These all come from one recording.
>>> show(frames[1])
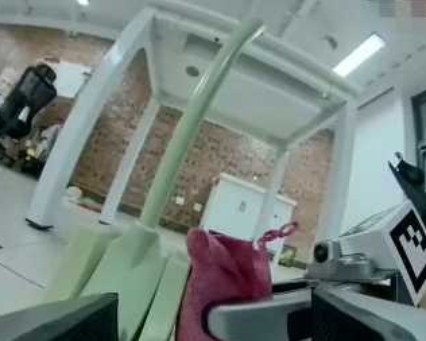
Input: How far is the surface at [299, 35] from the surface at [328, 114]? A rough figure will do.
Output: 2.5 m.
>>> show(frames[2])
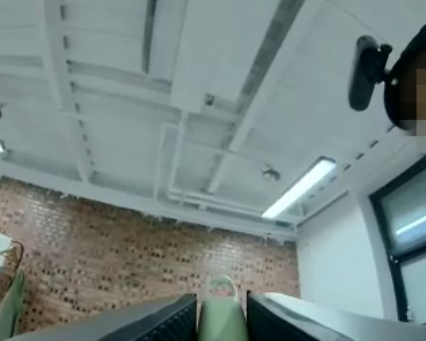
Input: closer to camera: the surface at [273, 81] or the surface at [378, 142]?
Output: The surface at [273, 81].
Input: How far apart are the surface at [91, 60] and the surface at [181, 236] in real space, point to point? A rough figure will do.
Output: 2.3 m.
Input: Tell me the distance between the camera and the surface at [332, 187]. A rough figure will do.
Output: 2.6 m.
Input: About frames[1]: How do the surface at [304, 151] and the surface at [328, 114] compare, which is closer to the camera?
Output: The surface at [328, 114].
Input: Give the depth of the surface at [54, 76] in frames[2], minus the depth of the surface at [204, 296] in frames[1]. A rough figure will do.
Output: 1.4 m.
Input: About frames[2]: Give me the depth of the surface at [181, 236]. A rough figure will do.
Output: 2.7 m.
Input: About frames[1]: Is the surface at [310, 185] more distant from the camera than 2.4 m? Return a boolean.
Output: True
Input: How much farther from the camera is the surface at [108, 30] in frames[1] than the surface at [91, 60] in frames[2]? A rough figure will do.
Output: 1.4 m.
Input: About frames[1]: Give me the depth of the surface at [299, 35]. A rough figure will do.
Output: 2.5 m.
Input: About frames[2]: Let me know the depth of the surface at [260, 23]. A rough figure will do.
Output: 1.1 m.
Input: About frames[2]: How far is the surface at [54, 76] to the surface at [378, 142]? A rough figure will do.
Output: 3.4 m.
